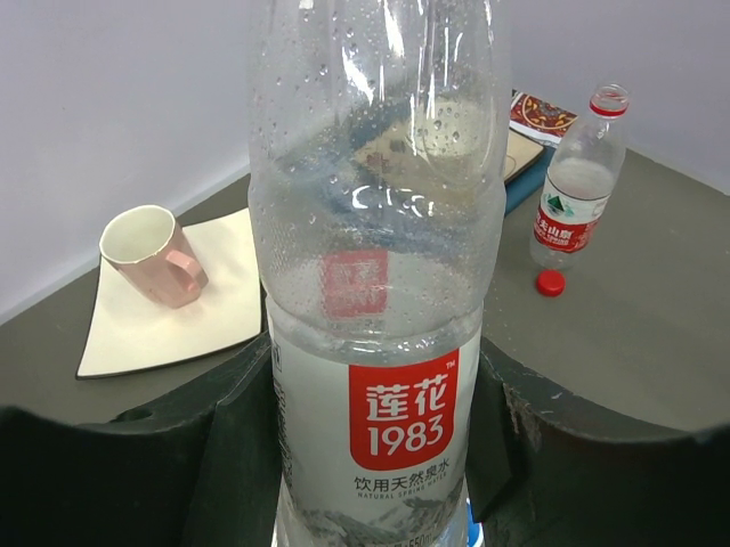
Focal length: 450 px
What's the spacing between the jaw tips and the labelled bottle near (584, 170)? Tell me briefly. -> From the end effector fingertips to the labelled bottle near (584, 170) it is 36.3 cm.
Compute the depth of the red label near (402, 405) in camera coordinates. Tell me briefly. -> The red label near (402, 405) appears at a camera distance of 9.0 cm.
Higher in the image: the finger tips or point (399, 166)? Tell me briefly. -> In the image, point (399, 166) appears higher than the finger tips.
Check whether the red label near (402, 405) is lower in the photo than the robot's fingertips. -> Yes.
